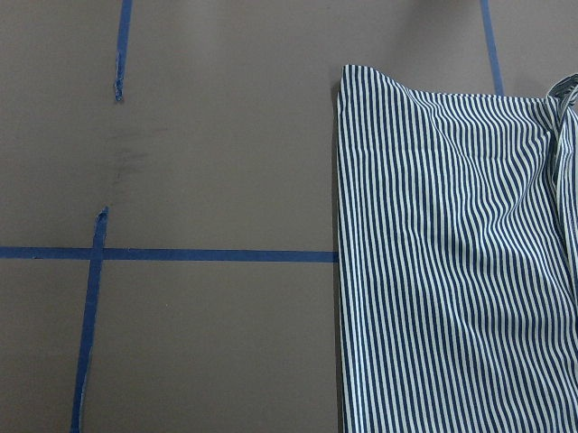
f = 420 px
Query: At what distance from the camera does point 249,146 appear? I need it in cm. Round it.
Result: 40 cm.
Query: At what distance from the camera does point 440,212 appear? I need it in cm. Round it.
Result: 40 cm.
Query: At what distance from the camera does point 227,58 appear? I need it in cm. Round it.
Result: 43 cm.
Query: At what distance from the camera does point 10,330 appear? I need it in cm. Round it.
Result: 33 cm.
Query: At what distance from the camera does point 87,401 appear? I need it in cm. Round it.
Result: 33 cm.
